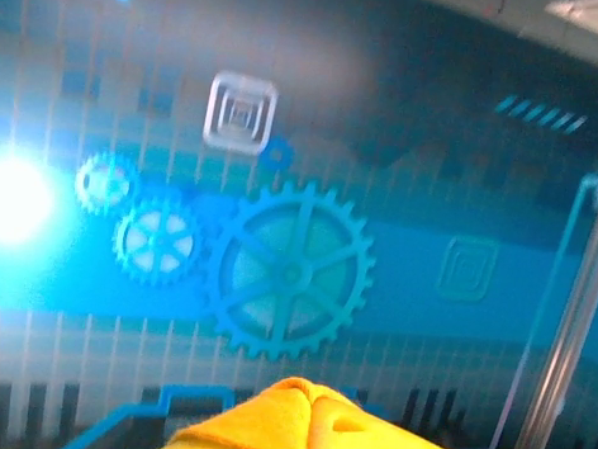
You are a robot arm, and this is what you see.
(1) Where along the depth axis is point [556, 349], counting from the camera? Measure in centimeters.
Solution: I'd say 98.0 centimeters.
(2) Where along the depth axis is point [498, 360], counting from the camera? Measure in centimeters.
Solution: I'd say 94.9 centimeters.
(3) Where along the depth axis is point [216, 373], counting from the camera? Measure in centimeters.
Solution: I'd say 75.5 centimeters.
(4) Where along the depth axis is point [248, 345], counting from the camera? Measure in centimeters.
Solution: I'd say 76.4 centimeters.
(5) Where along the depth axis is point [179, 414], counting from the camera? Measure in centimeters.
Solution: I'd say 74.8 centimeters.
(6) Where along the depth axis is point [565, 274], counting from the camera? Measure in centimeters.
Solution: I'd say 95.0 centimeters.
